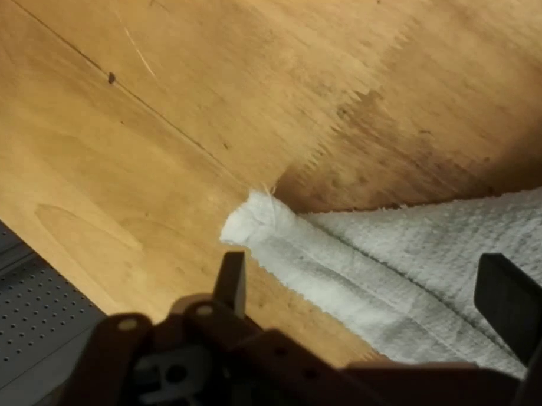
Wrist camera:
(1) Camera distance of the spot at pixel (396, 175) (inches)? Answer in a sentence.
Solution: Measured from the camera, the spot at pixel (396, 175) is 7.5 inches away.
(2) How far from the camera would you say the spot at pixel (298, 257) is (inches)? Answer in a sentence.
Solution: Seen from the camera, the spot at pixel (298, 257) lies at a depth of 8.3 inches.
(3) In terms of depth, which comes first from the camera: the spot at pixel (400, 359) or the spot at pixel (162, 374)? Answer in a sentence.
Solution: From the camera's viewpoint, the closer of the spot at pixel (400, 359) and the spot at pixel (162, 374) is the spot at pixel (162, 374).
